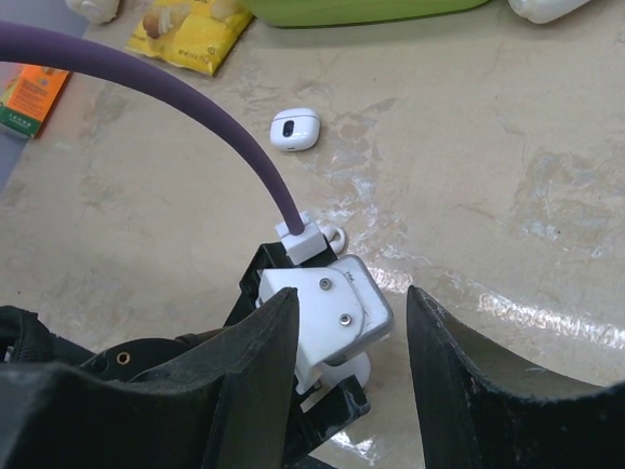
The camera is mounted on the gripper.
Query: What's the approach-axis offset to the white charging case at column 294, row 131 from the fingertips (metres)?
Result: 0.281 metres
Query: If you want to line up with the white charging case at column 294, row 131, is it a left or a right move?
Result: Left
